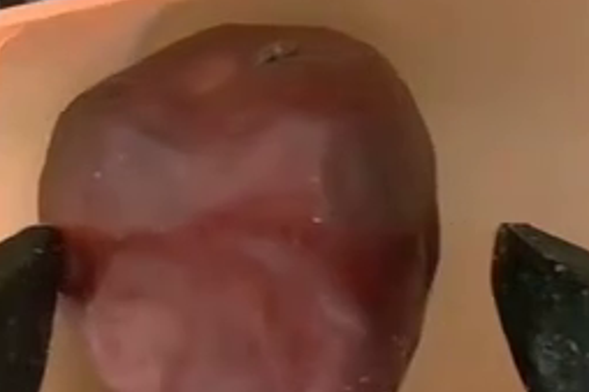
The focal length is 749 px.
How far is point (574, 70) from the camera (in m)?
0.14
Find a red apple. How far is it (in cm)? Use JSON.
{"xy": [244, 281], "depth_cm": 9.1}
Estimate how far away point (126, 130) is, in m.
0.10
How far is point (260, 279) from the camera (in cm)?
9.1
